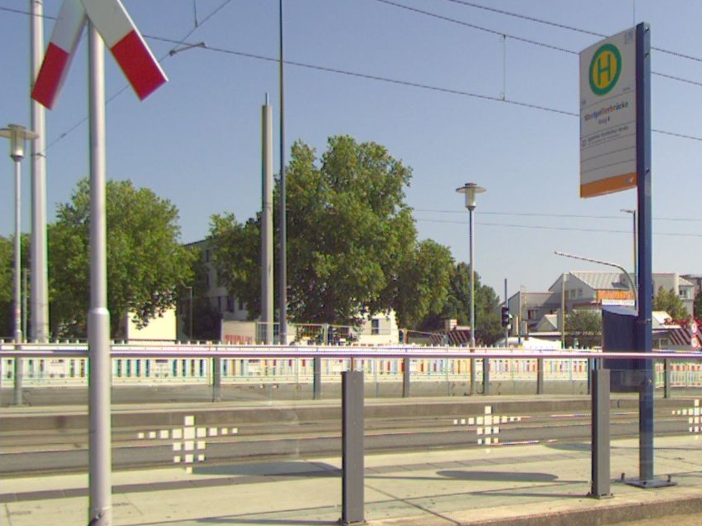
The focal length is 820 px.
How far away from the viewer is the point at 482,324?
54877 millimetres

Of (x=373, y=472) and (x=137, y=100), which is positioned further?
(x=373, y=472)

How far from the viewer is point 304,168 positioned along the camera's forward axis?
67087mm

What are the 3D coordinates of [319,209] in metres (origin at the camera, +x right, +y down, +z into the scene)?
(-2.37, -4.06, 65.85)

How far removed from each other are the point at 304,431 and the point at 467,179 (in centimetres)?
895

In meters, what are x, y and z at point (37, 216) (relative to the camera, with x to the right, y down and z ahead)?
(-7.69, -1.05, 21.26)

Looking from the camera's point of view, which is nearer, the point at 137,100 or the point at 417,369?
the point at 137,100

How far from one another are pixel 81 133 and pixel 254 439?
20.1ft

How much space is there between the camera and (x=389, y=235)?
64936 millimetres

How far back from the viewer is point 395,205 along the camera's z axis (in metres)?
74.0

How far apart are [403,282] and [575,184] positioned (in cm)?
6005

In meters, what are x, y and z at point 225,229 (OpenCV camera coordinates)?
(-10.26, -2.55, 69.53)

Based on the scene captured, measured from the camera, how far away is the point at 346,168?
6912 cm

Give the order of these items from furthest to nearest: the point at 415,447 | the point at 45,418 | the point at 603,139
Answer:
1. the point at 45,418
2. the point at 415,447
3. the point at 603,139

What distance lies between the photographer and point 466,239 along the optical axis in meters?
17.9

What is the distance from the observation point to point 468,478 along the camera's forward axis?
20.3ft

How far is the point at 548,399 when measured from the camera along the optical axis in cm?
1562

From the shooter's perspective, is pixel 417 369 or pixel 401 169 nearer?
pixel 417 369

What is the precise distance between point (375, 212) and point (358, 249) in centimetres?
1015

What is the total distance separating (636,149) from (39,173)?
1807 centimetres

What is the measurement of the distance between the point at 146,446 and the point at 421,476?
4.10 metres

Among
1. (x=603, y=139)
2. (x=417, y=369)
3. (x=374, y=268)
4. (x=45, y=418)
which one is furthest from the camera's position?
(x=374, y=268)

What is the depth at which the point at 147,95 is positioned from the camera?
432 cm
